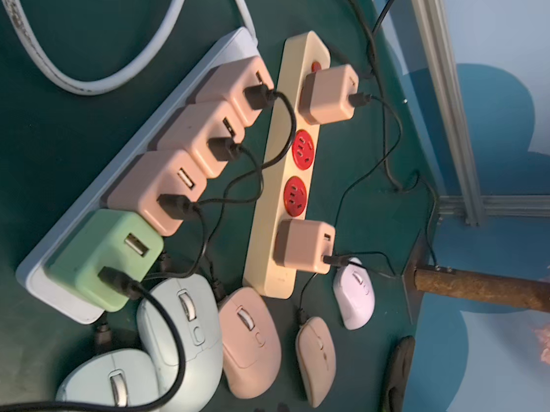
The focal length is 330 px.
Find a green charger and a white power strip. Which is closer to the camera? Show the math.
Green charger: pixel (116, 240), depth ~ 14.8 cm
White power strip: pixel (234, 46), depth ~ 24.9 cm
Comparison: 14.8 < 24.9
Answer: green charger
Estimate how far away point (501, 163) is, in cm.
69.9
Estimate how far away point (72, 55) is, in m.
0.191
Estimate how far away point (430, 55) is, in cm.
48.6
